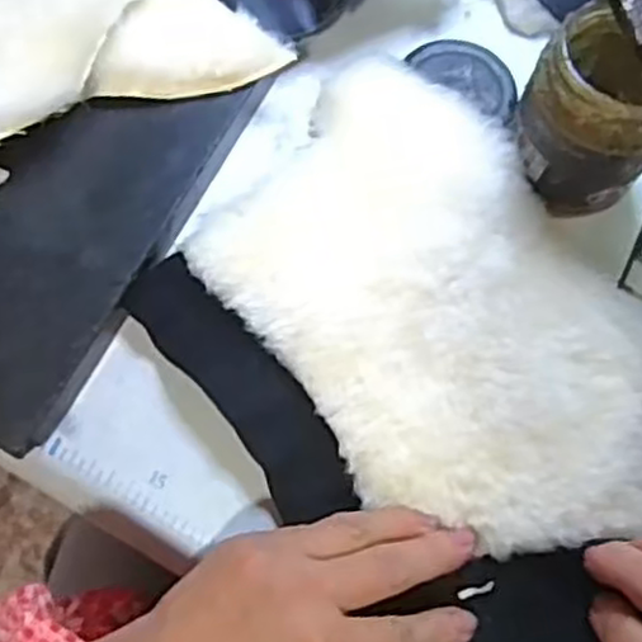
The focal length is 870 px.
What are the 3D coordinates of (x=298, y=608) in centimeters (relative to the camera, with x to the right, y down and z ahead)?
(-0.9, 10.2, 32.7)

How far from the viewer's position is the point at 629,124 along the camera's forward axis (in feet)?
1.182

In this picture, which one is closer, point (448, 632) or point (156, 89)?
point (448, 632)

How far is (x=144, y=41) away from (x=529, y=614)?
12.18 inches

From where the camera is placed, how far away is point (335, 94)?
1.429 ft

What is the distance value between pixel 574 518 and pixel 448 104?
0.195 meters

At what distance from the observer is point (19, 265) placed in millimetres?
391

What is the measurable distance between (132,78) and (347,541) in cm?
23.6

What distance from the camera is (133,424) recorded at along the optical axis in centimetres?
40.0

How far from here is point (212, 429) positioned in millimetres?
396

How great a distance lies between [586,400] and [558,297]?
1.85 inches

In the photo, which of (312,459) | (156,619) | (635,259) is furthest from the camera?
(635,259)

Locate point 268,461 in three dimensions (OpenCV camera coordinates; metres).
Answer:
(-0.024, 0.060, 0.386)

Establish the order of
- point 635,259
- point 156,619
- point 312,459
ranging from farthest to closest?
point 635,259
point 312,459
point 156,619

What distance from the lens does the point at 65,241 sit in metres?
0.397

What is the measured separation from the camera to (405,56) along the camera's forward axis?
0.454m

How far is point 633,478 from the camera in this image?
385mm

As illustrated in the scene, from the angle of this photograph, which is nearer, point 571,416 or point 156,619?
point 156,619

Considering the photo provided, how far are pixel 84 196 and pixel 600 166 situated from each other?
237mm

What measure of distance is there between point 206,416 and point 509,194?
17.4 cm

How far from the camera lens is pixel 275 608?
0.324m

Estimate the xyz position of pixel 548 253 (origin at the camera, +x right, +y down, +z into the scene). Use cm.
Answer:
(10.6, -3.3, 41.4)
